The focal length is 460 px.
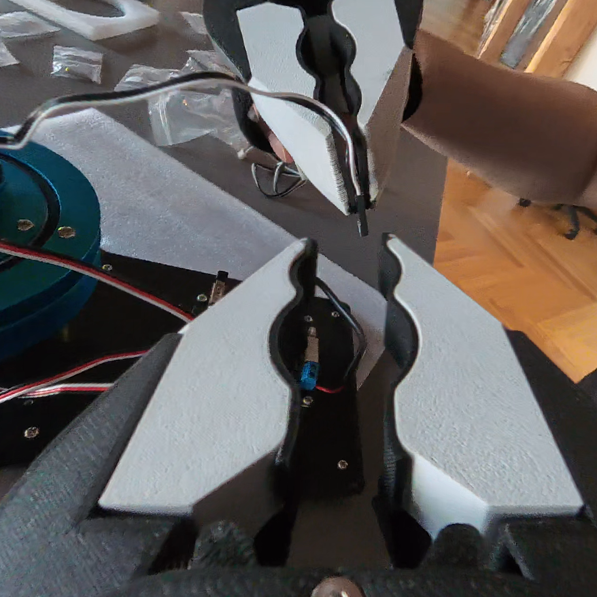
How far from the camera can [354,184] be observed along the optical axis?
15.0 cm

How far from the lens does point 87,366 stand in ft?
0.63

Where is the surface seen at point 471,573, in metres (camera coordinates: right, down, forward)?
(0.020, 0.031, 0.052)

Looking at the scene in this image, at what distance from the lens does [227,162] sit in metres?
0.42

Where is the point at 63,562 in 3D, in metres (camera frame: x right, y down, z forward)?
(-0.028, 0.033, 0.063)

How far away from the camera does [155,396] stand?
85 millimetres

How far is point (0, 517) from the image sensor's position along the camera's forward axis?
0.229ft

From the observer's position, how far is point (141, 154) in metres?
0.38

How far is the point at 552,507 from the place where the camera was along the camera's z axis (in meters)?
0.06

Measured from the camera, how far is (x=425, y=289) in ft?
0.34

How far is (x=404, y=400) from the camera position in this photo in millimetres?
79

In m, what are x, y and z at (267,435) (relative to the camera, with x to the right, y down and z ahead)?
(-0.004, 0.021, 0.076)
